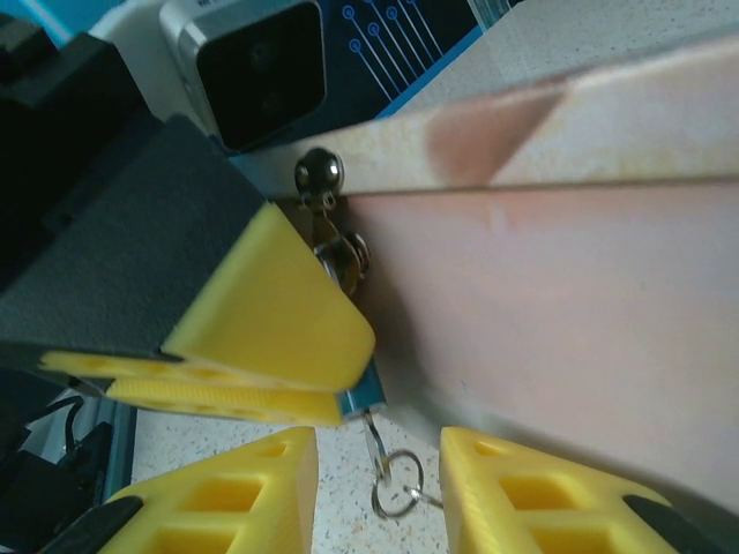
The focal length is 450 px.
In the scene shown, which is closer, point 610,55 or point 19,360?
point 19,360

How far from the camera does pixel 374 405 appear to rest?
0.327 ft

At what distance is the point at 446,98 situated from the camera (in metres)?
0.55

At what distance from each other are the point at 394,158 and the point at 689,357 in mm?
63

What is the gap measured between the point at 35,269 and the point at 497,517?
89 mm

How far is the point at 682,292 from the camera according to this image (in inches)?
2.52

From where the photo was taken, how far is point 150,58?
12.6cm

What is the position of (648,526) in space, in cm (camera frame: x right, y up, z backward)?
(3.5, -3.1, -5.6)

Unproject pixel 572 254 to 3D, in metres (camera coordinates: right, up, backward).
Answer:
(0.033, 0.005, -0.075)

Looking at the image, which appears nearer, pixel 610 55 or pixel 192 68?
pixel 192 68

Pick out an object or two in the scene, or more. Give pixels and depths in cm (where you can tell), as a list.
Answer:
- padlock (359, 395): 10.0 cm
- key (375, 439)

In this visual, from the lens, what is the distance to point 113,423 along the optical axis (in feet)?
1.52

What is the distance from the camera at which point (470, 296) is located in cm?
9.6

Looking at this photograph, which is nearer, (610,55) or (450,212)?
(450,212)

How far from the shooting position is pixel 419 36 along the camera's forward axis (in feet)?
2.26

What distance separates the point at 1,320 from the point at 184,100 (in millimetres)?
88

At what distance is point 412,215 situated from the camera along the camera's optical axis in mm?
97

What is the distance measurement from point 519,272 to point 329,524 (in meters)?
0.20
